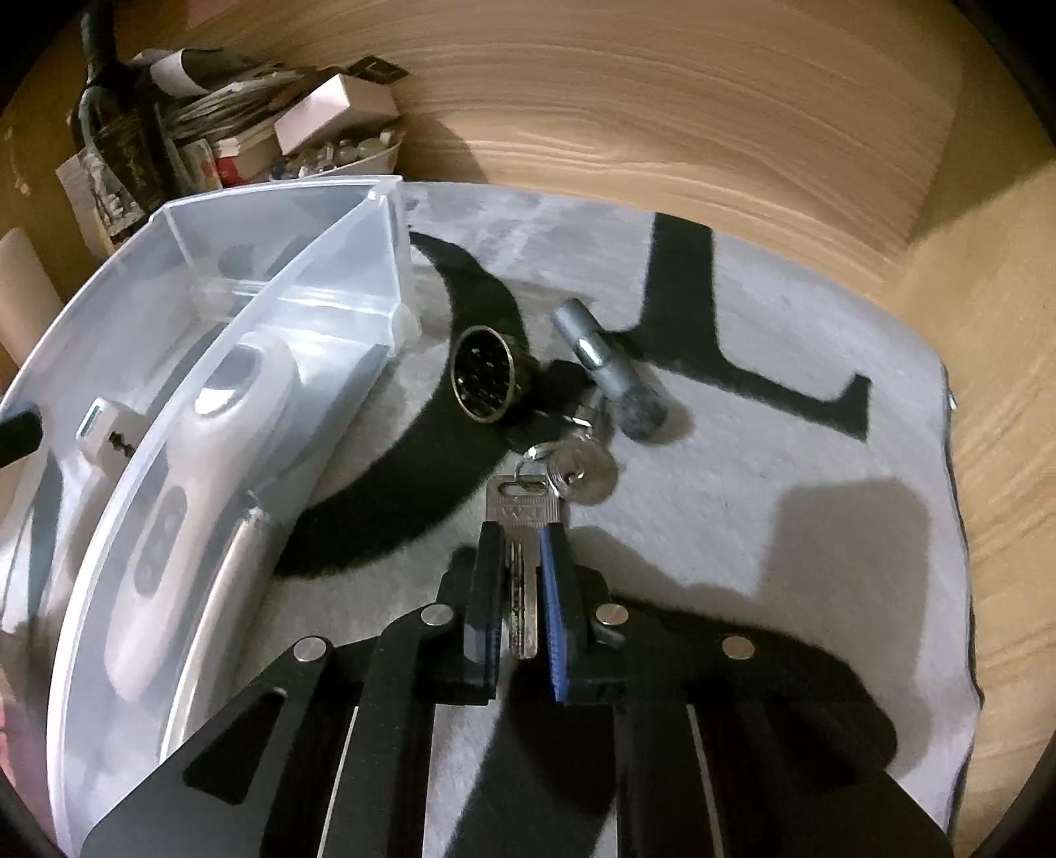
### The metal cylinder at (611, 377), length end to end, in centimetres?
6.3cm.

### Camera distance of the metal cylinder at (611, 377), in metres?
0.146m.

